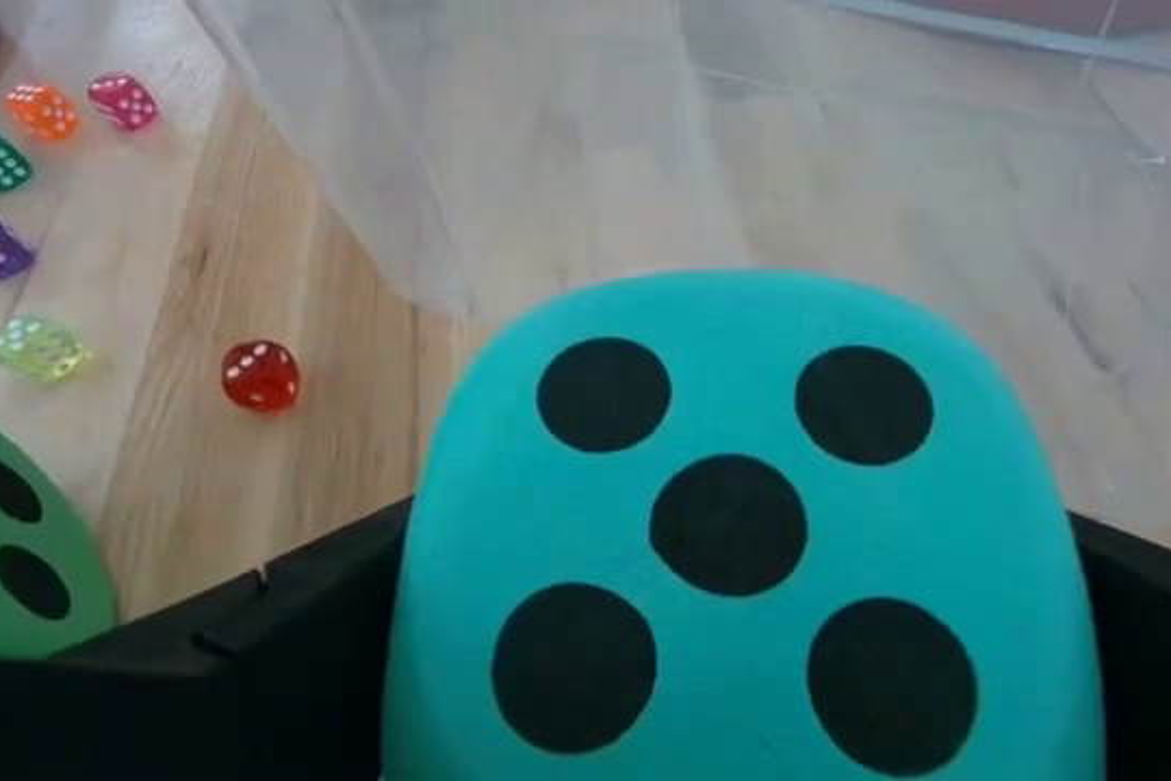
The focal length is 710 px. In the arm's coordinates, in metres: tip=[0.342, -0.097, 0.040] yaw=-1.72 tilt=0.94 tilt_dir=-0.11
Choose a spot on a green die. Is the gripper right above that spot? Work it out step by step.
Green die: pixel (7, 174)
Spot straight below the gripper: (723, 513)
Offset right in the picture ≈ -0.231 m
Offset up in the picture ≈ 0.144 m
Picture right, in the arm's axes = (cos(yaw), sin(yaw)) = (cos(-1.72), sin(-1.72)) = (-0.149, -0.989)
Picture up, in the arm's axes = (-sin(yaw), cos(yaw)) = (0.989, -0.149)
Move = offset right × picture right + offset up × picture up = -0.231 × (-0.149, -0.989) + 0.144 × (0.989, -0.149) = (0.177, 0.207) m
Goal = tip + move = (0.342, -0.097) + (0.177, 0.207) = (0.519, 0.110) m
Distance to move = √(0.177² + 0.207²) = 0.272 m
Lined up (within 0.02 m)? 0.272 ≥ 0.02, so no
